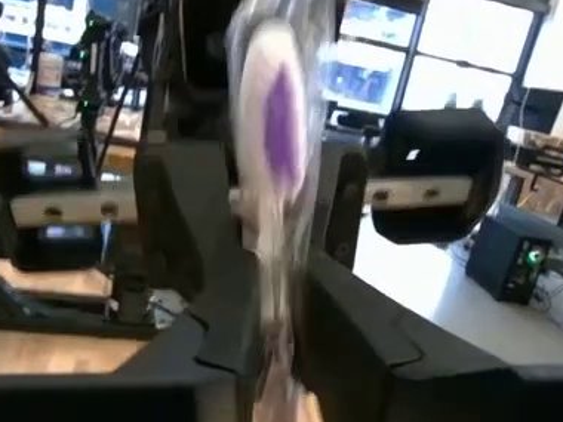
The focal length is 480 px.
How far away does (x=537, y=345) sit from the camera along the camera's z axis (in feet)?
8.880

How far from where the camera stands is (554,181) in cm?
330.1

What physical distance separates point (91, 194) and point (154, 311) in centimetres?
47.6

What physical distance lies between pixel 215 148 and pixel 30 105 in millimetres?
1814

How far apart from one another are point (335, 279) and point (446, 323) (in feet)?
9.139

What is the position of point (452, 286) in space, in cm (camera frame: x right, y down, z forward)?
(108.4, 47.8, 318.8)

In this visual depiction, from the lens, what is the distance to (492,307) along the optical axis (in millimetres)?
3045

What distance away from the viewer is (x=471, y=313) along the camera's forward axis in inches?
113.13

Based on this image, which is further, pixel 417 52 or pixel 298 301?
pixel 417 52

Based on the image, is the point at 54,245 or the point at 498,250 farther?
the point at 498,250

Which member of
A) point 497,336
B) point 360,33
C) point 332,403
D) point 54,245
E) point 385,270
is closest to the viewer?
point 332,403

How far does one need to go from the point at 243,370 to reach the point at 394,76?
5118 mm

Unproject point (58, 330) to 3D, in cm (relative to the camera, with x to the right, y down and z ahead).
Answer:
(-27.7, 14.9, 57.9)

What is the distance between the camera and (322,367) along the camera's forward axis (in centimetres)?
9.0

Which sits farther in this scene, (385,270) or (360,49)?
(360,49)

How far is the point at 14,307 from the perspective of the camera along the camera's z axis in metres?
0.560

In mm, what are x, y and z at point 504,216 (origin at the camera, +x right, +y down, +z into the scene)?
(1478, 35, 3333)

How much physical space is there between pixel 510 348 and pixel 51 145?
2820 mm

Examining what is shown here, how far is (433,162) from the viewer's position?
19.6 cm

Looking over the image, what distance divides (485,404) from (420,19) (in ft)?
17.083

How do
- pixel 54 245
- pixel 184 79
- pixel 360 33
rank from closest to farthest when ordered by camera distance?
pixel 184 79, pixel 54 245, pixel 360 33

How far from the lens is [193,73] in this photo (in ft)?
0.514

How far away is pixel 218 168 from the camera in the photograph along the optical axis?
5.91 inches
